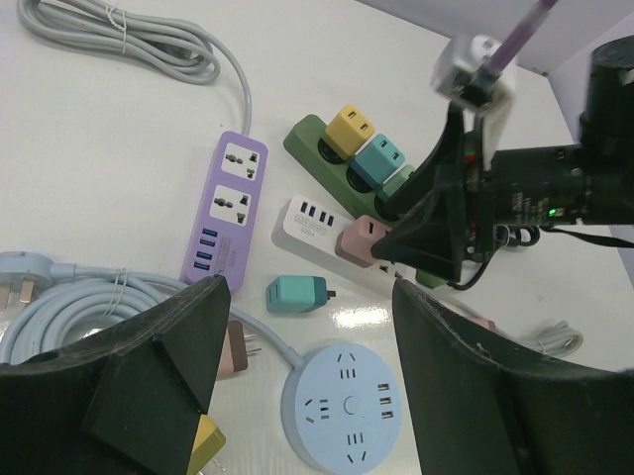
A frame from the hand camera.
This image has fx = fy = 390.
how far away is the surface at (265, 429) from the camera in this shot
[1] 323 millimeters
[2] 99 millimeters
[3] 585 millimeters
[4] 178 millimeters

1

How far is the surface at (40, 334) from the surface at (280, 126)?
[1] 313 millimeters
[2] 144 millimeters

1

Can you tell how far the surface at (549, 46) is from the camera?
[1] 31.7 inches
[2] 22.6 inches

1

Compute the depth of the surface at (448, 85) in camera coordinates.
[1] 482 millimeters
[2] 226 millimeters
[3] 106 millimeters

2

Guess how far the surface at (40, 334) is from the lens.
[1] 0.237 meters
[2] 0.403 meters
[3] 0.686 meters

1

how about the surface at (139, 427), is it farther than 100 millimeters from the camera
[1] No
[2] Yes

1

